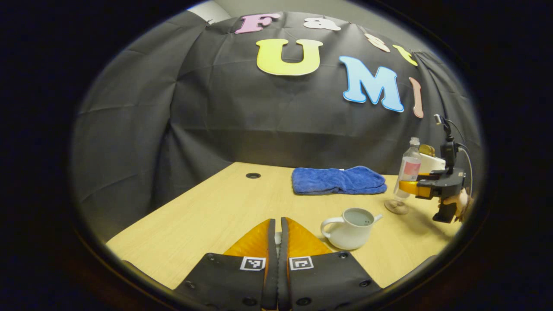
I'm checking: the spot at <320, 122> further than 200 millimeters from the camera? yes
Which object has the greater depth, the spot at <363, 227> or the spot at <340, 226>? the spot at <340, 226>
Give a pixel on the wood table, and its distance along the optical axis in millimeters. <207, 207>, 295 millimeters
